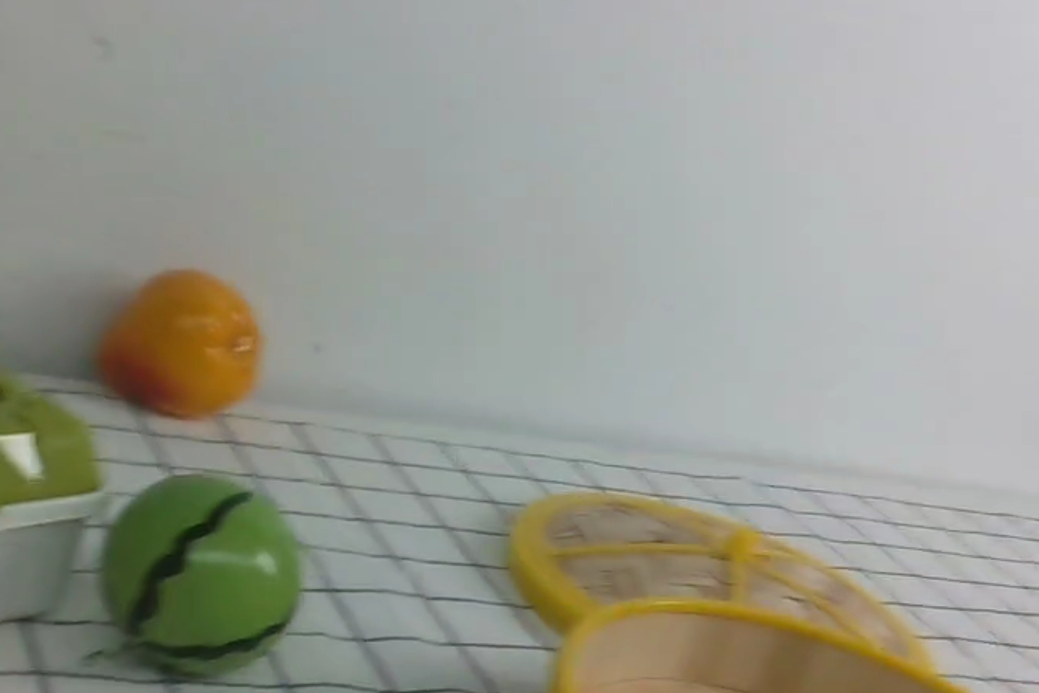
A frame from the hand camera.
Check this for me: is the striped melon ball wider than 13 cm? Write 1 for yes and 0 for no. 0
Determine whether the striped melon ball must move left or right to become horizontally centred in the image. right
